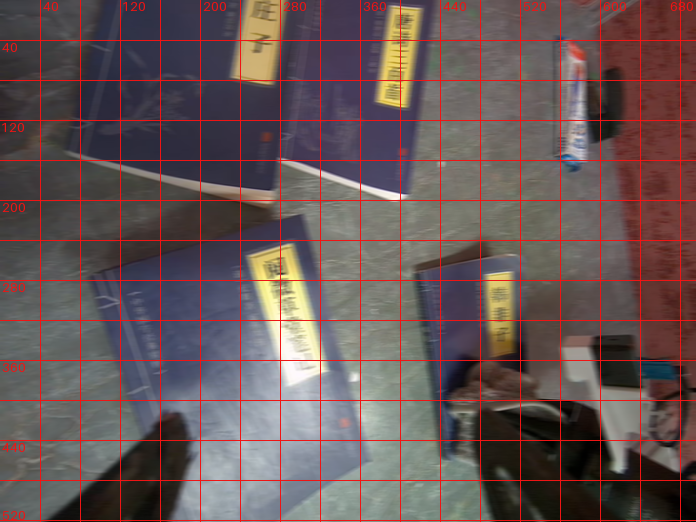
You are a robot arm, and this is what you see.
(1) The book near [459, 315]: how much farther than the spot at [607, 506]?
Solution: 9.2 centimetres
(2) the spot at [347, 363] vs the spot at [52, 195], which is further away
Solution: the spot at [347, 363]
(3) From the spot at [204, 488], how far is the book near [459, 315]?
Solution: 26.5 centimetres
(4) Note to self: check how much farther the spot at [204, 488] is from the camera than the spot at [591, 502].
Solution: 11.1 centimetres
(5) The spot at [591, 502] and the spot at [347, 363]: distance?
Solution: 21.2 centimetres
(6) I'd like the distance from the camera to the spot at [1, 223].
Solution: 16.0 centimetres
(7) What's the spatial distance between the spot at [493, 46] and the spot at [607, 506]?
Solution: 48.1 centimetres
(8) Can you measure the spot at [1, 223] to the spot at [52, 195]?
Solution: 2.9 centimetres
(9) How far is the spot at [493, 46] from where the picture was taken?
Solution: 41.2 centimetres
